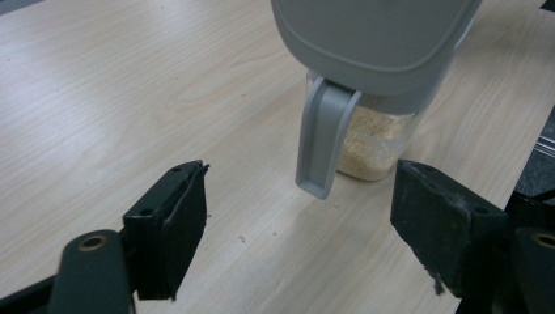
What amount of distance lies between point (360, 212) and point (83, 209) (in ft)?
0.62

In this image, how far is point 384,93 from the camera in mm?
126

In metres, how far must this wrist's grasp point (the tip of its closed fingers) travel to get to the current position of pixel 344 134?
0.04

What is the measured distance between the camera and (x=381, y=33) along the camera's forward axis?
109 millimetres

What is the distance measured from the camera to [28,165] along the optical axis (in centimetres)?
21.9

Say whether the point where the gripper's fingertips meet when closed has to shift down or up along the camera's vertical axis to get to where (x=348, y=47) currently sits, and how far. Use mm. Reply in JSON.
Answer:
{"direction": "up", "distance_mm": 54}

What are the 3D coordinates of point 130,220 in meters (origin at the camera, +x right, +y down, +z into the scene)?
(-0.034, 0.015, 0.066)

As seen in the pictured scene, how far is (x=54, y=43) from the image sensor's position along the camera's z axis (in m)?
0.33

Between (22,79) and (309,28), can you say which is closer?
(309,28)

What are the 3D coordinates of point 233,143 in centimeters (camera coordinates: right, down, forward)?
(-3.6, -1.1, 23.1)

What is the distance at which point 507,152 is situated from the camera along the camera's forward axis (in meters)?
0.22

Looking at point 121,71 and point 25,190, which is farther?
point 121,71

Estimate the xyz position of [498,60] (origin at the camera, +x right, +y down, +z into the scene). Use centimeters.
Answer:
(23.0, -10.1, 29.4)

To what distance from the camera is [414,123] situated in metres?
0.16

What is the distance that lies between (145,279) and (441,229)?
7.7cm

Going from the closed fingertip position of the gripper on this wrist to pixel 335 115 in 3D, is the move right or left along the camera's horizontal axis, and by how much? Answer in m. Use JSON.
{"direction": "right", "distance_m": 0.018}

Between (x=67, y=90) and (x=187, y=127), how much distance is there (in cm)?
13.9

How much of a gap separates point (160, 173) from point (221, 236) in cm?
7.2

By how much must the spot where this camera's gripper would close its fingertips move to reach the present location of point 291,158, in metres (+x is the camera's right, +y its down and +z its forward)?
(0.001, -0.006, 0.106)

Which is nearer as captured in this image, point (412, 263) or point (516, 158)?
point (412, 263)

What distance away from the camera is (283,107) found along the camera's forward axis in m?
0.26

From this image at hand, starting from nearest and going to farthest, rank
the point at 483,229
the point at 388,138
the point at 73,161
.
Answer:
the point at 483,229
the point at 388,138
the point at 73,161

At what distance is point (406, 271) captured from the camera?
167mm

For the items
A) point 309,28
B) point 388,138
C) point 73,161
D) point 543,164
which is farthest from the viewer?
point 543,164

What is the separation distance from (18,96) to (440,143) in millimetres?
385

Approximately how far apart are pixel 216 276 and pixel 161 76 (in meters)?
0.21

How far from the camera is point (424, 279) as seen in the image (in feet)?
0.54
